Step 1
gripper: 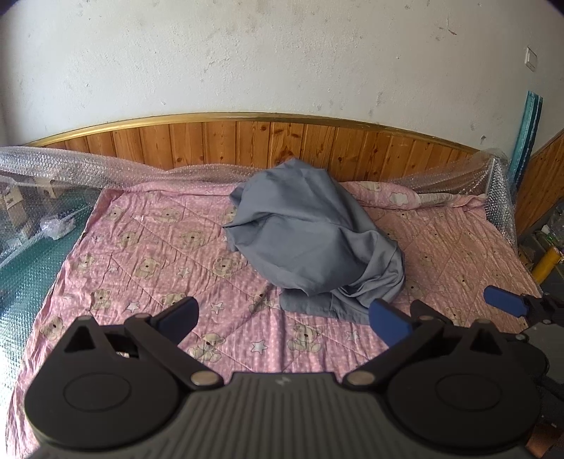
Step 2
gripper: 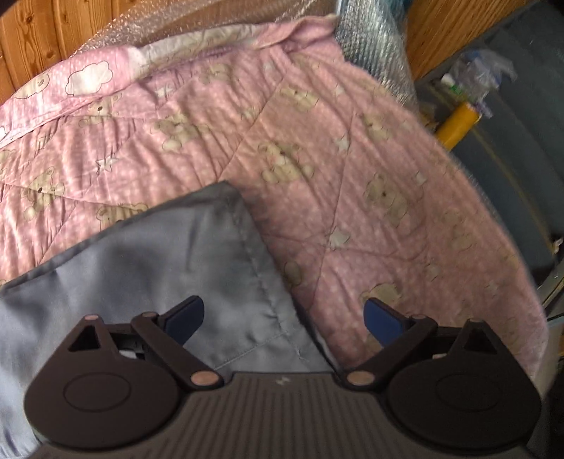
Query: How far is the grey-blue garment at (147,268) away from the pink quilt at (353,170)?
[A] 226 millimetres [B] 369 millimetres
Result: A
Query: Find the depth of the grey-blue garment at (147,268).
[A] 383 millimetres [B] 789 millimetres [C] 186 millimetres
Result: C
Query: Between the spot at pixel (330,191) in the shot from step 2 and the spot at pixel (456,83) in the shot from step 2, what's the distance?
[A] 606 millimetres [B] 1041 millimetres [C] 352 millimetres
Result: B
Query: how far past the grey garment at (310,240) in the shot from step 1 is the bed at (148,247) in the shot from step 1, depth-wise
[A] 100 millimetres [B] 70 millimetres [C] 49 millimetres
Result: A
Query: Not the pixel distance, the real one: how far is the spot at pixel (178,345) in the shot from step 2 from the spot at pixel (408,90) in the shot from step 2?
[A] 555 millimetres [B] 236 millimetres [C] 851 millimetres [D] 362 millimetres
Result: A
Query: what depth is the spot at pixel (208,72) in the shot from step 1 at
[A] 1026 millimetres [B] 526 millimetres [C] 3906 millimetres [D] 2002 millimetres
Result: B
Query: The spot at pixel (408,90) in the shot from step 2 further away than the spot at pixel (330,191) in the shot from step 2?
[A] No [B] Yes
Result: B
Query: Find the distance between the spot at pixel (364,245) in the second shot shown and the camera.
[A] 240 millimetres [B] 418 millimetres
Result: A
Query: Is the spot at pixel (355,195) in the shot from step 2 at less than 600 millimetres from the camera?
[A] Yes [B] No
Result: A
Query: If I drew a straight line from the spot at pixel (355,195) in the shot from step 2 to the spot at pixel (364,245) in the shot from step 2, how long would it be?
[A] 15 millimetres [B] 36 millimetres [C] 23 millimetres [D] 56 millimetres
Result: D
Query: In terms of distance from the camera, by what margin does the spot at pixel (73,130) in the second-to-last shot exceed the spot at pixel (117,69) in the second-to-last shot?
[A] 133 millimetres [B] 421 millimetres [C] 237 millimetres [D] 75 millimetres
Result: D
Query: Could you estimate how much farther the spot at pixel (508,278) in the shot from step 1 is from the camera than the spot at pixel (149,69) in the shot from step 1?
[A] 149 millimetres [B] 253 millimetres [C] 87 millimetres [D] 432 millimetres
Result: C
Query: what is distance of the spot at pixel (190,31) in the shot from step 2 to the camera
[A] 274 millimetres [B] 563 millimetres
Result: A
